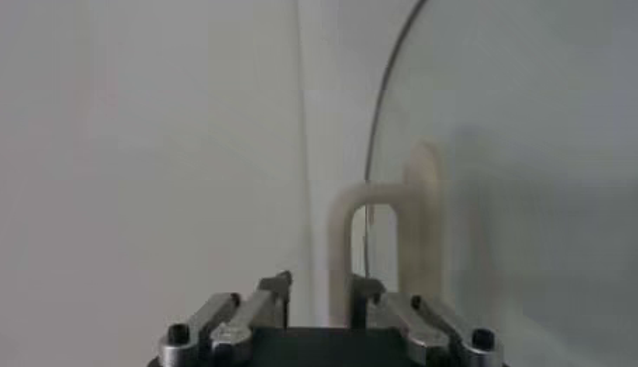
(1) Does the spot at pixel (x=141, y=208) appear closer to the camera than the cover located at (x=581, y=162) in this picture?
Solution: no
